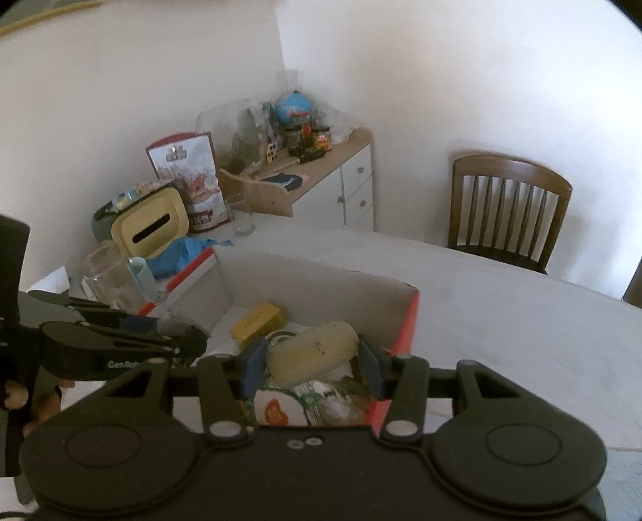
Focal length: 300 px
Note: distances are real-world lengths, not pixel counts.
Input: distance between the spot at (210, 266) and the spot at (490, 239)?
Output: 101.0 centimetres
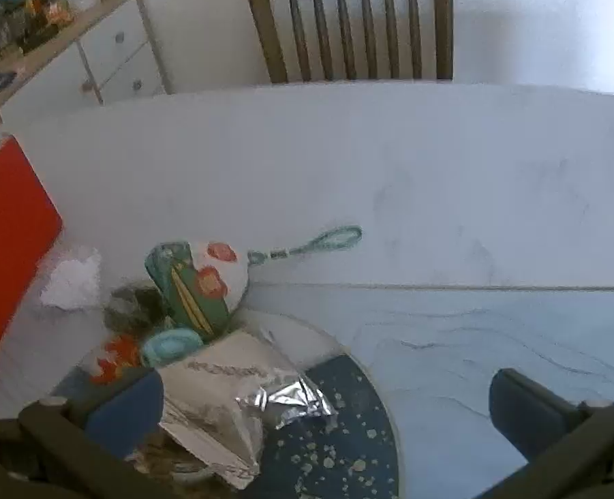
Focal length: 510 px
Input: distance between the spot at (272, 415) and the spot at (386, 474)?
Output: 6.7 centimetres
